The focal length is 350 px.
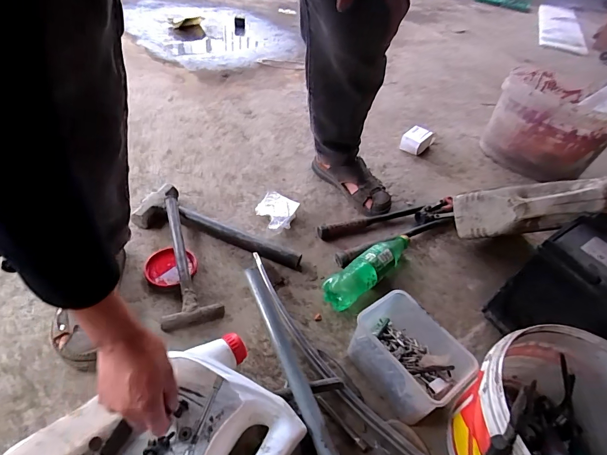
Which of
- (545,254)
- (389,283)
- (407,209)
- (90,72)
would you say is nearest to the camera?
(90,72)

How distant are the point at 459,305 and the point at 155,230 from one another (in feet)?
2.088

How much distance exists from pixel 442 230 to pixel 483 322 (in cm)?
24.5

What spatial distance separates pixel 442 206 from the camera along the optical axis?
874 millimetres

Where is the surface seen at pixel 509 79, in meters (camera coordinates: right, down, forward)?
(0.599, -0.431, 1.029)

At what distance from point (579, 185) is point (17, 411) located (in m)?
0.946

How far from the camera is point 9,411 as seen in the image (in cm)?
48.3

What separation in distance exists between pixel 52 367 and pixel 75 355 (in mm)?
57

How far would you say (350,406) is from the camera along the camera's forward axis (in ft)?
1.744

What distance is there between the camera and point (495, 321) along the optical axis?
0.652m

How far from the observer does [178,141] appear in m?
0.988

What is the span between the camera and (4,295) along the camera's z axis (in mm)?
607

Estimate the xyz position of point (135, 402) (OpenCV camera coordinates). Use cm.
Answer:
(-18.3, 19.1, 38.6)

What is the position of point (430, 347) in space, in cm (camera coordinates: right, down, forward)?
(20.0, 19.0, 55.8)

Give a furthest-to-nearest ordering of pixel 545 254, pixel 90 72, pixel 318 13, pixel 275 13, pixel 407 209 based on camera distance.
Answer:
pixel 275 13 > pixel 407 209 > pixel 545 254 > pixel 318 13 > pixel 90 72

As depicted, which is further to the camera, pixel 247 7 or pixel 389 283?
pixel 247 7

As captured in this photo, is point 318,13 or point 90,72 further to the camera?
point 318,13

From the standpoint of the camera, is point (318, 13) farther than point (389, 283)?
No

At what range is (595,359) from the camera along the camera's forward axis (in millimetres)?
486

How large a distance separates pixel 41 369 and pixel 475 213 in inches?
32.57

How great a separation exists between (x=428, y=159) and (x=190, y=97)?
79.2 cm

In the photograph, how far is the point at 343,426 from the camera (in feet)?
1.680

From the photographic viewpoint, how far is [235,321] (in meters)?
0.628
